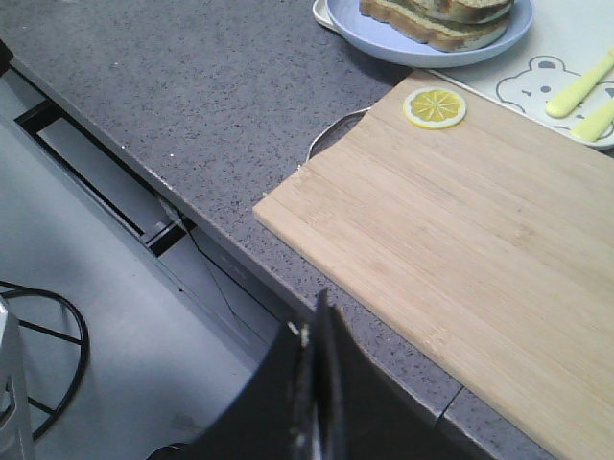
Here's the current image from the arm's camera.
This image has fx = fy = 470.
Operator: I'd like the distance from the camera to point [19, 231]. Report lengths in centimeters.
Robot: roughly 147.7 centimeters
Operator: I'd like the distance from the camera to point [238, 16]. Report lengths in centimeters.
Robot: roughly 60.9 centimeters
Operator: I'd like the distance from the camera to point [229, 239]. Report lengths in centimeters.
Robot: roughly 41.2 centimeters
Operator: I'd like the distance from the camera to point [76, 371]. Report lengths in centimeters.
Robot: roughly 119.9 centimeters
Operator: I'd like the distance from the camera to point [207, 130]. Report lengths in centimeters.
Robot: roughly 49.2 centimeters
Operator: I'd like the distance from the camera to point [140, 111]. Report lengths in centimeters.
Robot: roughly 51.9 centimeters
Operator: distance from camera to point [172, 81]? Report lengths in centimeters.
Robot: roughly 54.4 centimeters
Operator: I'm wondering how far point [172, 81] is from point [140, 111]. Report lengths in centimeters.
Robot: roughly 5.4 centimeters
